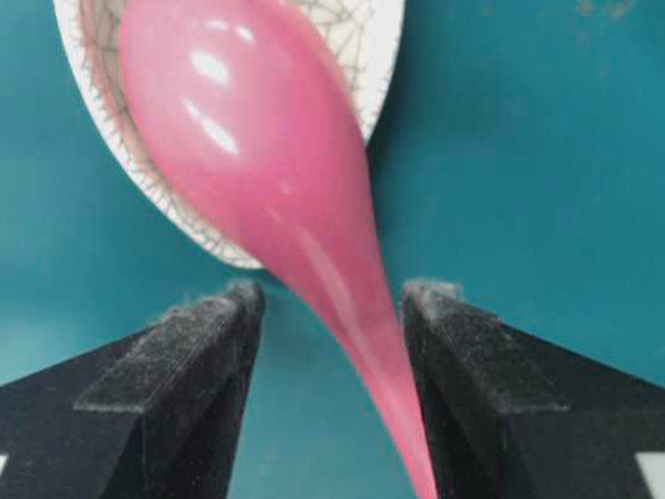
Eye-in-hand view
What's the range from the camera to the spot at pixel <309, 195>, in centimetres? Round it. 15cm.
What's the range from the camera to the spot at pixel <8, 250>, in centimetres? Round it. 16cm.
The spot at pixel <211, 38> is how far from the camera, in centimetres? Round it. 14cm.
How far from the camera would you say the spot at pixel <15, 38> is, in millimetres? 157mm.
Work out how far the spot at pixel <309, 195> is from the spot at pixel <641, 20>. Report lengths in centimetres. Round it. 11cm.
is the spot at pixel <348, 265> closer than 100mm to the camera No.
